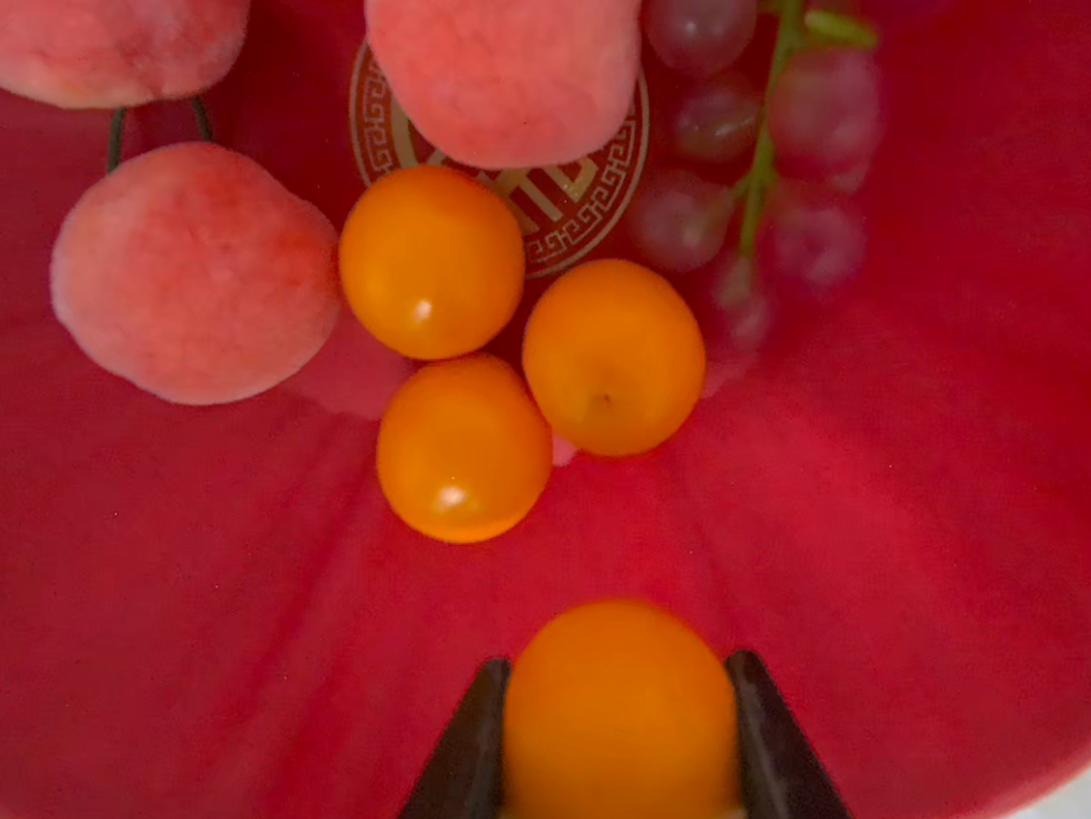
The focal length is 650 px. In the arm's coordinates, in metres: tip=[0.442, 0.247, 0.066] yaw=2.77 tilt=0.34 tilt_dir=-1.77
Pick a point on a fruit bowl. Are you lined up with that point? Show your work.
Fruit bowl: at (1072, 267)
Spot straight below the gripper: (616, 692)
Gap right in the image ≈ 0.067 m
Gap up in the image ≈ 0.056 m
Image right, in the arm's axes = (cos(yaw), sin(yaw)) = (cos(2.77), sin(2.77)) = (-0.932, 0.363)
Image up, in the arm's axes = (-sin(yaw), cos(yaw)) = (-0.363, -0.932)
Move = gap right × image right + gap up × image up = 0.067 × (-0.932, 0.363) + 0.056 × (-0.363, -0.932) = (-0.083, -0.028) m
Target = tip + move = (0.442, 0.247) + (-0.083, -0.028) = (0.359, 0.219) m
Distance to move = √((-0.083)² + (-0.028)²) = 0.088 m
Lined up (within 0.02 m)? 0.088 ≥ 0.02, so no
